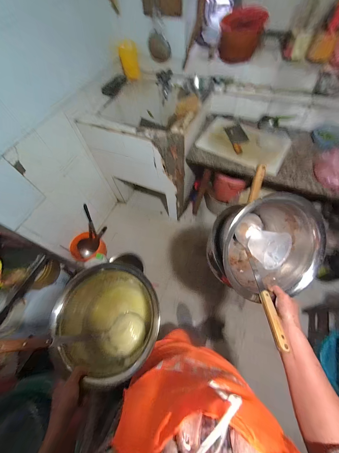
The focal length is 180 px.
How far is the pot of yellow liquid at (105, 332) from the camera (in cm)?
48.4
